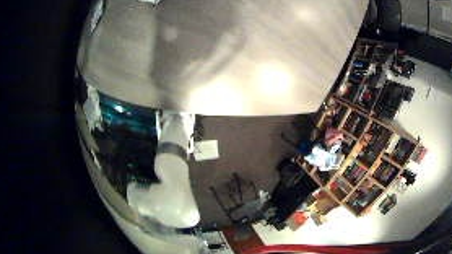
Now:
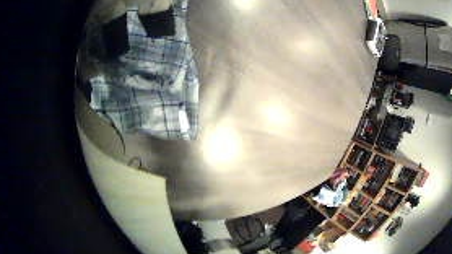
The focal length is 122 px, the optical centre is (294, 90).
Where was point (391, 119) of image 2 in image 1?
[389, 86]
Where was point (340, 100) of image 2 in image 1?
[319, 6]
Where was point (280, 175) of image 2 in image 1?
[248, 59]
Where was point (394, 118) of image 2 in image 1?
[393, 85]
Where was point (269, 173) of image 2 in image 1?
[235, 48]
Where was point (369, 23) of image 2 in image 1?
out of view
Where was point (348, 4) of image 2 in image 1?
out of view
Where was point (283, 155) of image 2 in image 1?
[252, 31]
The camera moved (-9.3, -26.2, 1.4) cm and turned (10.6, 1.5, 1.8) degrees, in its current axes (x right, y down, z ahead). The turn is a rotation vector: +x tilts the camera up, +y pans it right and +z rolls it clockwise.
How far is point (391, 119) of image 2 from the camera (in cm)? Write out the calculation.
Same point in image 1: (389, 86)
Lens distortion: too large to triangulate
Depth ≈ 156.1 cm
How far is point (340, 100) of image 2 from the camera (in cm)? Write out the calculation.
Same point in image 1: (319, 6)
Lens distortion: too large to triangulate
Depth ≈ 41.8 cm
